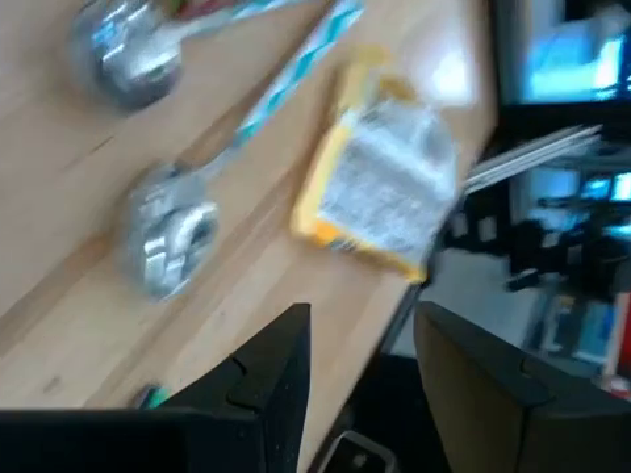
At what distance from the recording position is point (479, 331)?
3.34 inches

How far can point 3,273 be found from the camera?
0.14m

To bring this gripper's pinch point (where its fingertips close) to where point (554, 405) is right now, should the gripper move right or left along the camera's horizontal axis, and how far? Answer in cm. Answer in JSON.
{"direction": "right", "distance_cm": 2.1}

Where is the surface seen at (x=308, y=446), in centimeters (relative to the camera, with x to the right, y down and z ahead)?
(-0.5, 14.6, 29.3)

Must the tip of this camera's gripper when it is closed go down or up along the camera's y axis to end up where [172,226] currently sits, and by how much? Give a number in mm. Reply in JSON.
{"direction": "up", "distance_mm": 24}

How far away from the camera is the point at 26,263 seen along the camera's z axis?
140 millimetres

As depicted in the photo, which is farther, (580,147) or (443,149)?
(580,147)

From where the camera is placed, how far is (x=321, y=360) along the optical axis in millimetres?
288

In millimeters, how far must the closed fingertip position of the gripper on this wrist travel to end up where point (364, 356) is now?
243

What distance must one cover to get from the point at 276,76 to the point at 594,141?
0.42m

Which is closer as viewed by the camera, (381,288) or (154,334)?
(154,334)

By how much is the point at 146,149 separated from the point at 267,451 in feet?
0.45

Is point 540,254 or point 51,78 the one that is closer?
point 51,78

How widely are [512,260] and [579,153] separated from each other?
23.5cm

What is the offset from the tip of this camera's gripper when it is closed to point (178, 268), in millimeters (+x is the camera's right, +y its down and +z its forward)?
(-63, -8, 52)

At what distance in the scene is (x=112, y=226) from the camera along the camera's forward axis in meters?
0.16

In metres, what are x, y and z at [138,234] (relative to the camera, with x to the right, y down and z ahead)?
(-0.061, -0.001, 0.146)

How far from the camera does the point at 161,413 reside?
36mm

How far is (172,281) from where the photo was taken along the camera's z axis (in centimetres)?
16.0

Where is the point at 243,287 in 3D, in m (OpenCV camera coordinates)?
(-0.037, 0.026, 0.220)

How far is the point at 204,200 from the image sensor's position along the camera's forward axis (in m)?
0.18

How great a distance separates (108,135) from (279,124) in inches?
3.55

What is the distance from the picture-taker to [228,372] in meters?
0.07

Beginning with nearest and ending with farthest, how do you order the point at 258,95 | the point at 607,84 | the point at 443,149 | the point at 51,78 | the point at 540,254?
the point at 51,78
the point at 258,95
the point at 443,149
the point at 607,84
the point at 540,254

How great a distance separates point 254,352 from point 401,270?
0.24 metres

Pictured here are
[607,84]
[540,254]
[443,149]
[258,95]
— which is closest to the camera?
[258,95]

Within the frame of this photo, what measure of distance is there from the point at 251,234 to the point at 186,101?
72mm
